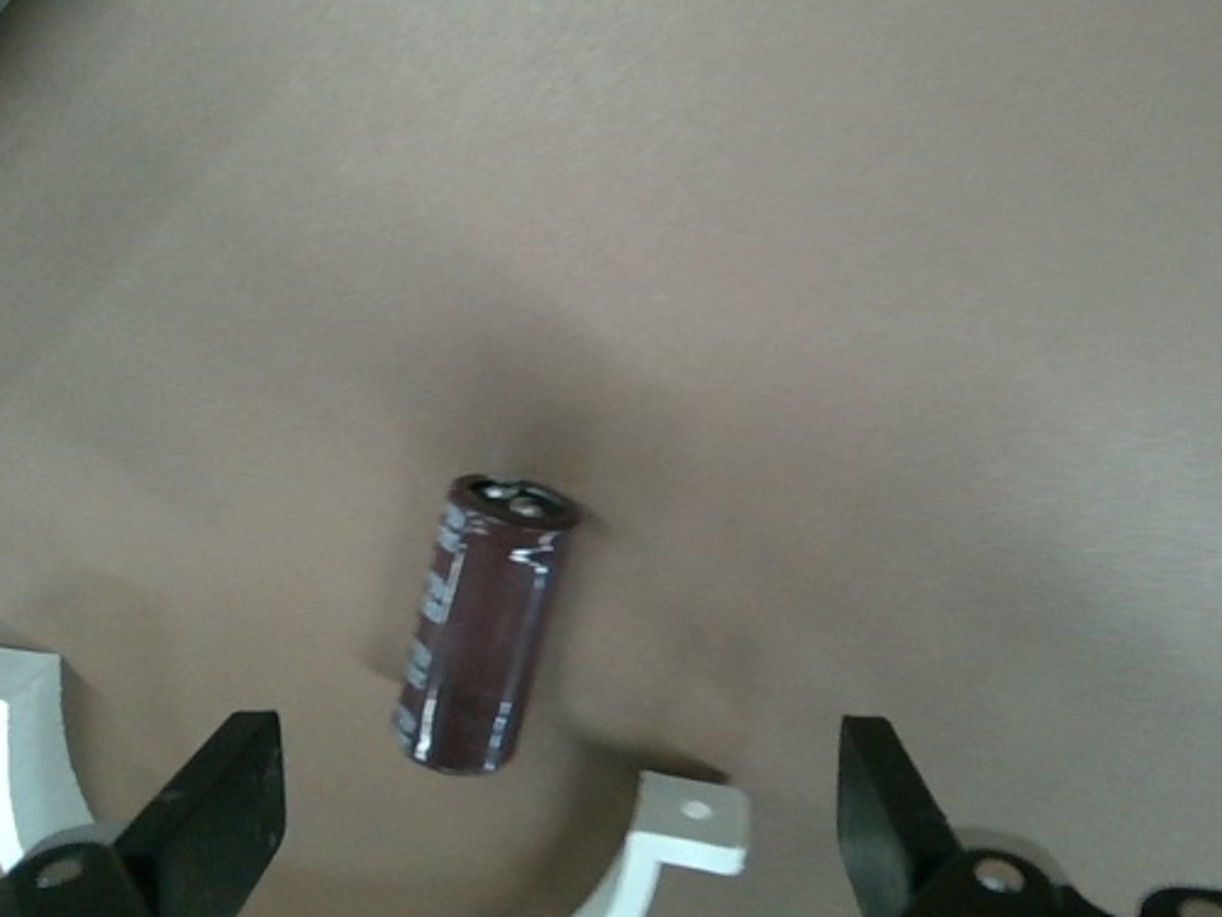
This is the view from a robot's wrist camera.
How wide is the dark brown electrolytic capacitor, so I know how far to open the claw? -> Maybe 1.1 inches.
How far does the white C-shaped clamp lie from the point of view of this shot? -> Approximately 8.3 inches.
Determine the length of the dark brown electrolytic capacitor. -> It's about 2.6 inches long.
